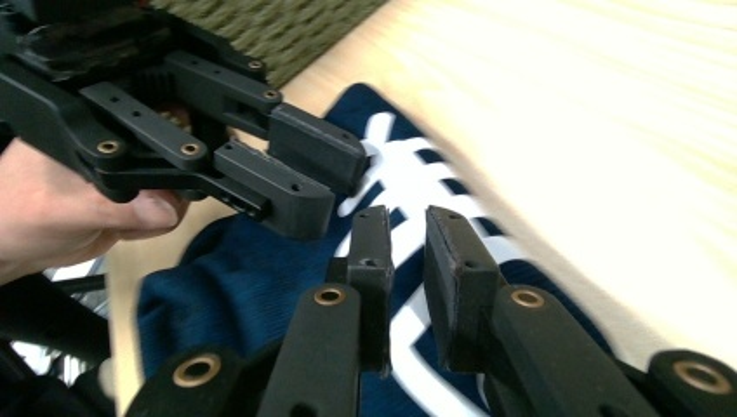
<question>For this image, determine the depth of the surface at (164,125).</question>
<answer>0.129 m.</answer>
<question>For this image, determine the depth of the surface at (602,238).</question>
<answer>0.148 m.</answer>
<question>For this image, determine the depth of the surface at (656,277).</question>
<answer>0.134 m.</answer>
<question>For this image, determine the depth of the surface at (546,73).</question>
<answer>0.202 m.</answer>
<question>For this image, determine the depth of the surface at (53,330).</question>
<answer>0.414 m.</answer>
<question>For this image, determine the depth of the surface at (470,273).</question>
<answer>0.068 m.</answer>
